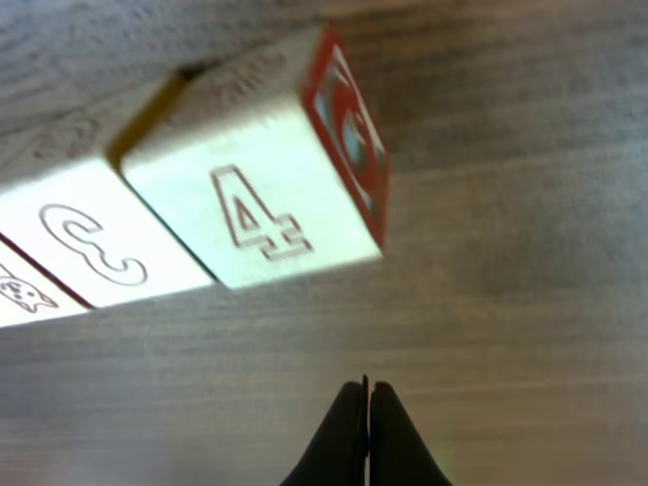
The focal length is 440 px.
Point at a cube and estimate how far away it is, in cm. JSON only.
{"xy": [257, 169], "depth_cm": 6.0}
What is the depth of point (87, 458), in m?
0.247
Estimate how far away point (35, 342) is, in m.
0.158
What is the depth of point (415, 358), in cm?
14.6
